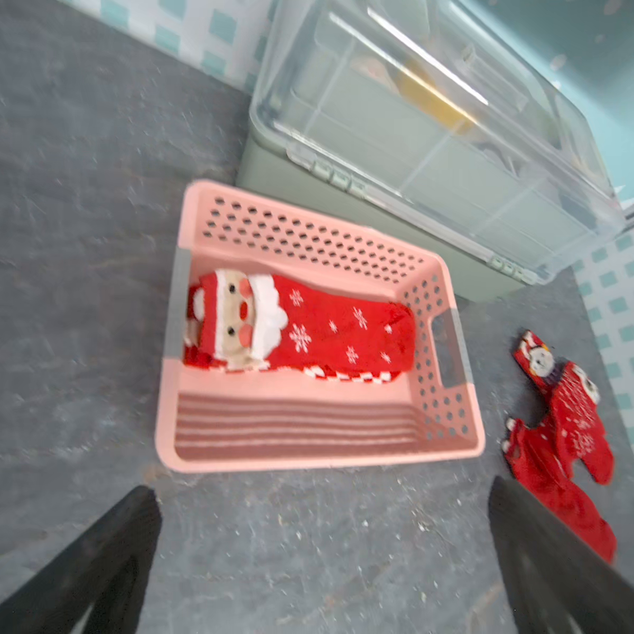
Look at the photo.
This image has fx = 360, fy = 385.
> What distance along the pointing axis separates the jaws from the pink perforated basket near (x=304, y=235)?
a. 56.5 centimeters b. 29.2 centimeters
b. 29.2 centimeters
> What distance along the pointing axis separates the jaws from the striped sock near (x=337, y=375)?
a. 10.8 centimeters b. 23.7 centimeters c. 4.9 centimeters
b. 23.7 centimeters
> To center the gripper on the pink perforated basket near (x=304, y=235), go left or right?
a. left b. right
a. left
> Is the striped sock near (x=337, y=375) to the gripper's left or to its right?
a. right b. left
a. right
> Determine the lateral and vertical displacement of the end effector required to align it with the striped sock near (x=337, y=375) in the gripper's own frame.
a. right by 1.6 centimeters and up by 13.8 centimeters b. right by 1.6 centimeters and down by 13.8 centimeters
b. right by 1.6 centimeters and down by 13.8 centimeters
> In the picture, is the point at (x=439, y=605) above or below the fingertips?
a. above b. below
b. below
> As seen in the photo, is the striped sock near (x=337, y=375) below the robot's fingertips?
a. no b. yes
a. no
